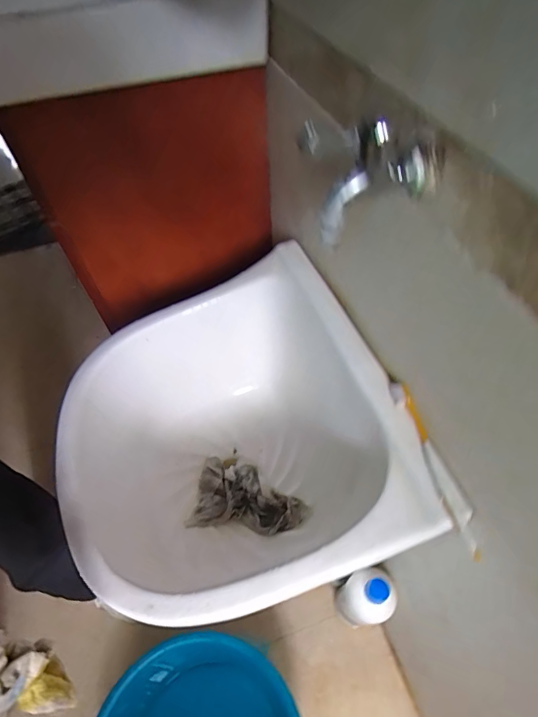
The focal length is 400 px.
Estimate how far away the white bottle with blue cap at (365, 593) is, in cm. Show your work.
Edge pixels: (334, 597), (397, 597)
True size across the view ≈ 11.1 cm
Size in pixels = 397 - 334 = 63 px
Distance from the camera = focal length · true size / size in pixels = 400 · 11.1 / 63 = 70.5 cm
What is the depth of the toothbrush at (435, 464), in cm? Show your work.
Edge pixels: (389, 381), (480, 557)
True size across the view ≈ 19.2 cm
Size in pixels = √((480 - 389)² + (557 - 381)²) = 198 px
Distance from the camera = focal length · true size / size in pixels = 400 · 19.2 / 198 = 38.8 cm
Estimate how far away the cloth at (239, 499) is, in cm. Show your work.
Edge pixels: (196, 496), (309, 508)
True size across the view ≈ 19.2 cm
Size in pixels = √((309 - 196)² + (508 - 496)²) = 114 px
Distance from the camera = focal length · true size / size in pixels = 400 · 19.2 / 114 = 67.4 cm
